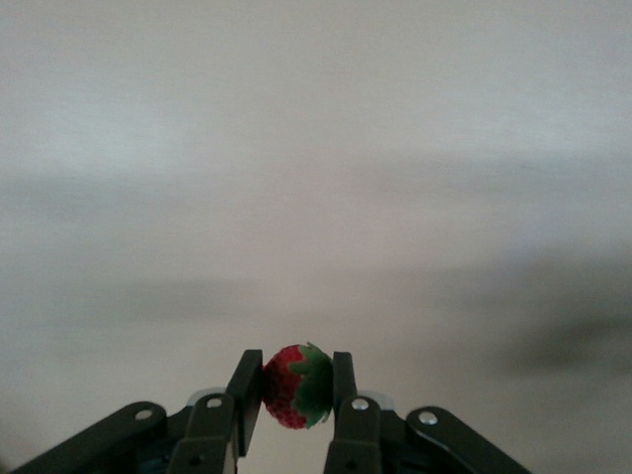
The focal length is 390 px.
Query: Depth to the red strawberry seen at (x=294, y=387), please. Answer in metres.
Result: 0.141 metres.
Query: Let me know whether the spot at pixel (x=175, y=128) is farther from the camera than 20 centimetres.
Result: Yes.
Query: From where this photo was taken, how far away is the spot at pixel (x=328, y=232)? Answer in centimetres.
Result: 30.1 centimetres.
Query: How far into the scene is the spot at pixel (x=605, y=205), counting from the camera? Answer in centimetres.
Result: 29.5 centimetres.
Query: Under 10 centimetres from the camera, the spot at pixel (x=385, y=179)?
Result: No.
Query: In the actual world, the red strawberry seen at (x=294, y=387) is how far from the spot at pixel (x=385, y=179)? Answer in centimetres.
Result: 19.0 centimetres.
